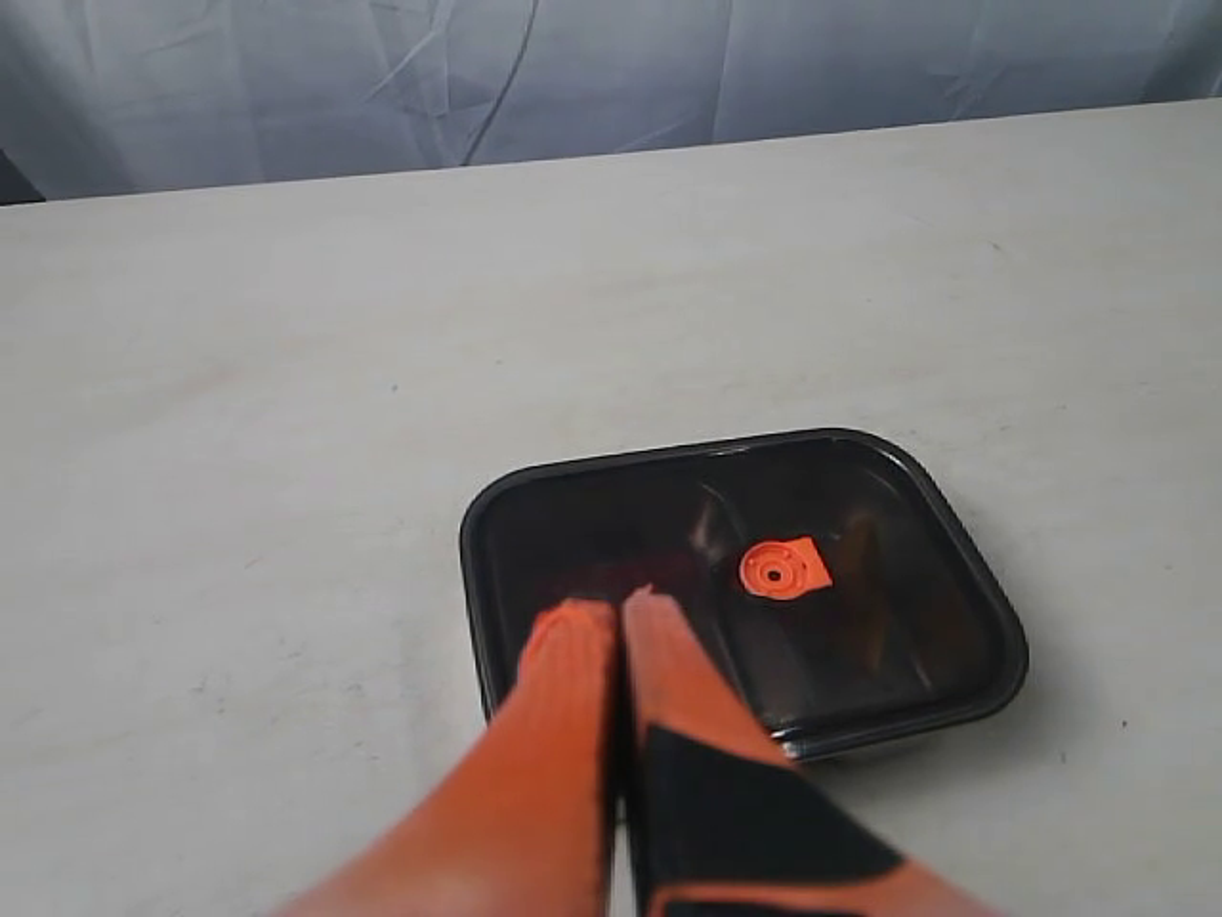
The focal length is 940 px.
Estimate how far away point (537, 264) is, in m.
0.642
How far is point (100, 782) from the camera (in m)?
0.381
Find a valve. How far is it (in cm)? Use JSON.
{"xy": [783, 568], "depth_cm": 40.8}
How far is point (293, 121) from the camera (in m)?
0.751
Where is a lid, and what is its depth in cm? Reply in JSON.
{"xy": [898, 574], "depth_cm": 44.9}
